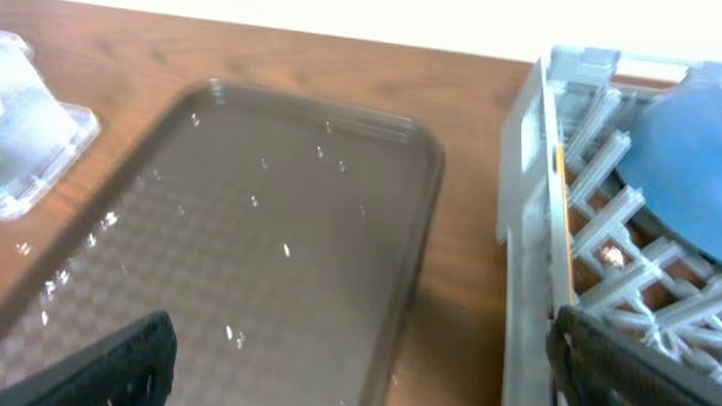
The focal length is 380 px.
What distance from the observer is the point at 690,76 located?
329mm

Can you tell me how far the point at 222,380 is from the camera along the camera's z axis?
0.890 feet

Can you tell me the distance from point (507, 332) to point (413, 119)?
0.25 metres

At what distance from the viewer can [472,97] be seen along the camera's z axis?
0.45m

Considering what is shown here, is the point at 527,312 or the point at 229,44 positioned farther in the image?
the point at 229,44

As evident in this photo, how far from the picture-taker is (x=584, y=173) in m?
0.34

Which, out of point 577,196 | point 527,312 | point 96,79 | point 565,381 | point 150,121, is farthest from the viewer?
point 96,79

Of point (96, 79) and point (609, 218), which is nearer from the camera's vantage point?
point (609, 218)

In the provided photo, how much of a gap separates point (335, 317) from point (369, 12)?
1.283 ft

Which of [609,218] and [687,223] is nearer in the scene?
[687,223]

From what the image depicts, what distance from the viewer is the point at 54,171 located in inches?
14.75

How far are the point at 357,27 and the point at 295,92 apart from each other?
0.14 meters

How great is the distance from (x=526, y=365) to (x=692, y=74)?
297mm

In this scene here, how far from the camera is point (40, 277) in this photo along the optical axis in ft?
1.02

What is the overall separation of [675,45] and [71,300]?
0.66 metres

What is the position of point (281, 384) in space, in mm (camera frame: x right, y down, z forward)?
(-57, 130, 270)

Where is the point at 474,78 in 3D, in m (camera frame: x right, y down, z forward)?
(0.141, -0.155, 0.472)

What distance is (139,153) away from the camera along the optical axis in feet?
1.26

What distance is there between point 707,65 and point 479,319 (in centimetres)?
28.8

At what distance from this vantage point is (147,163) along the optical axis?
38.5 cm

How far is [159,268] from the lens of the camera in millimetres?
321

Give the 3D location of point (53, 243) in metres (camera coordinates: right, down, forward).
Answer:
(-0.273, 0.036, 0.331)

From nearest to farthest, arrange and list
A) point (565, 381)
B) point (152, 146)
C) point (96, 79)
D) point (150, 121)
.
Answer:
point (565, 381) → point (152, 146) → point (150, 121) → point (96, 79)
